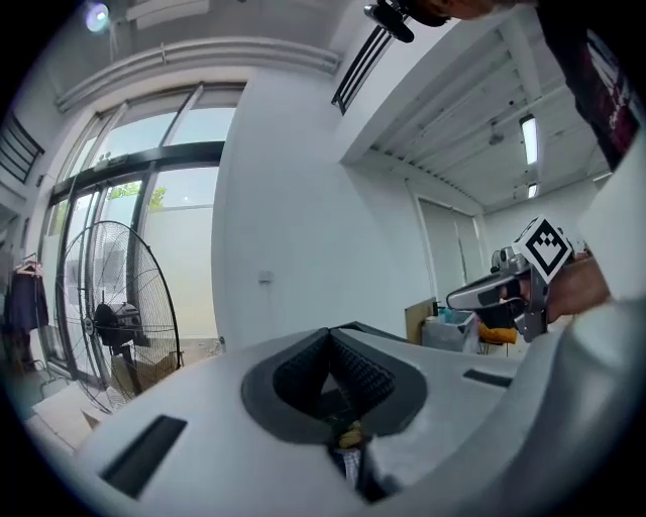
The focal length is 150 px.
[request] what is distance of the spot at (256, 129) to the camera
(Unit: cm) Answer in a sentence.
[reply] I'd estimate 118 centimeters.
[request] Let me know the depth of the spot at (300, 196). (Unit: cm) Answer in a sentence.
[reply] I'd estimate 124 centimeters.
[request] Can you tell me whether the spot at (424, 163) or the spot at (262, 205) is closer to the camera? Answer in a sentence.
[reply] The spot at (262, 205) sits closer.
[request] between the spot at (297, 229) and the spot at (322, 132) which is further from camera
Tell me briefly.
[reply] the spot at (322, 132)
[request] Length of the straight line joining the spot at (262, 205) and the spot at (424, 163) in cm? Tell me briefly.
[reply] Estimated: 234 centimeters.
[request] Estimate depth: the spot at (327, 178). (Unit: cm) Tell me briefly.
[reply] Roughly 138 centimeters from the viewpoint.
[request] Estimate how far the spot at (300, 196) lies from the spot at (297, 229) in the physical scene. (Unit: cm) Tell me briefly.
[reply] Roughly 31 centimeters.
